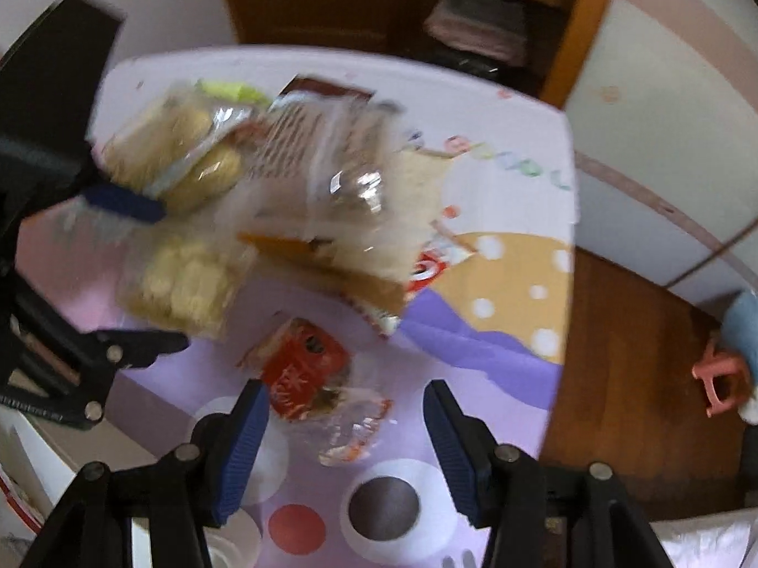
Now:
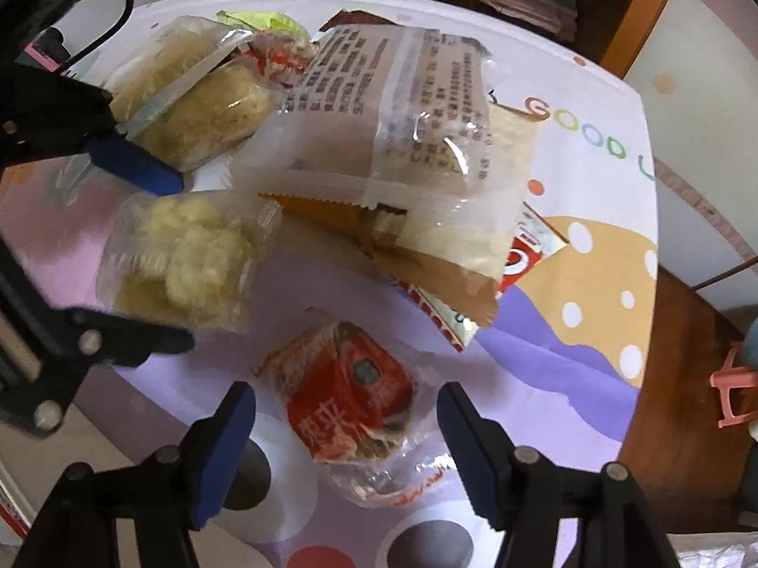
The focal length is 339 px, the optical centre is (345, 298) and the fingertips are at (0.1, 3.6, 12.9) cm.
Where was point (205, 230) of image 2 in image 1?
[199, 262]
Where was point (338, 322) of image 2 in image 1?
[293, 320]
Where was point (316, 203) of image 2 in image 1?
[274, 240]
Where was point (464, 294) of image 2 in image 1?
[381, 296]
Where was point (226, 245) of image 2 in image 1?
[214, 273]
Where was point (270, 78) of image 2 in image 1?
[241, 143]
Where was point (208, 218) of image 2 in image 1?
[201, 254]
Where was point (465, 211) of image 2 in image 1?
[376, 237]
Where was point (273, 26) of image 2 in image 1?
[240, 98]
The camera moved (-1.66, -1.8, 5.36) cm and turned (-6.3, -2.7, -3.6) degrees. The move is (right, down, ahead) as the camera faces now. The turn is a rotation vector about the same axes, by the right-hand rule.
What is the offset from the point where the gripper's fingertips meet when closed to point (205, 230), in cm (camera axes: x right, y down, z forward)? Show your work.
Same point in image 1: (199, 262)
Lens distortion: too large to triangulate
Depth ≈ 13.9 cm
Right of the camera ≈ -6.2 cm
Down from the camera ≈ -3.0 cm
Offset = (right, down, depth) - fingertips = (-6.2, -3.0, 13.9) - (0.1, 3.6, 12.9) = (-6.3, -6.6, 1.0) cm
Would closing now pinch that exact spot? no
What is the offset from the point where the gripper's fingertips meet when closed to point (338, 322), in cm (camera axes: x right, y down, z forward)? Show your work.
Same point in image 1: (293, 320)
Lens distortion: small
Without the rotation = (293, 320) rotated by (6.3, 2.7, 3.6) degrees = (309, 280)
Parallax in y = 280 - 322 = -42 px
Pixels from centre = 280 - 298 = -18 px
Depth = (focal length * move down - pixels from centre * move ahead) / parallax = (339 * (-1.8) - (-18) * 5.36) / (-42) = (-610.2 - (-96.48)) / (-42) = -513.72 / (-42) = 12.2 cm
Right of the camera = (x - centre x) * depth / focal length = (338 - 345) * 12.2 / 339 = -0.3 cm
Down from the camera = (y - centre y) * depth / focal length = (322 - 298) * 12.2 / 339 = 0.9 cm
Offset = (right, down, depth) - fingertips = (-0.3, 0.9, 12.2) - (0.1, 3.6, 12.9) = (-0.4, -2.7, -0.7) cm
Would closing now pinch that exact spot? no
